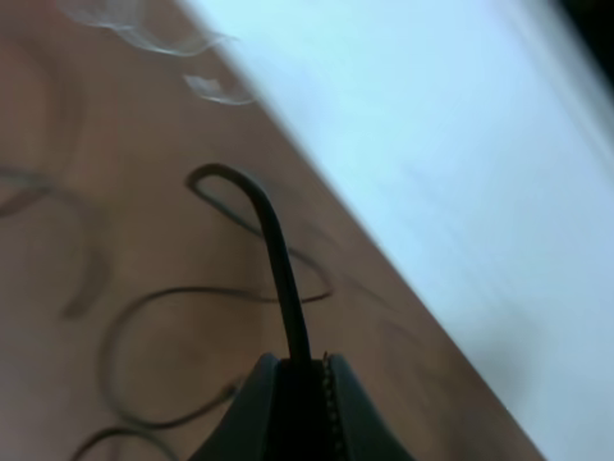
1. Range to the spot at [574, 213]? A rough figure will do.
51cm.
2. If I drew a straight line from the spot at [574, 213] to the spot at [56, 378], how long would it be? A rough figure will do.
61cm.
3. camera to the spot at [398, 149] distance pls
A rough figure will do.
59cm.
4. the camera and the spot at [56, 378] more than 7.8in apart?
Yes.
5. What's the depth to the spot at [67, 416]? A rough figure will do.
40cm.
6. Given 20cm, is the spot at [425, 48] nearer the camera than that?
No.
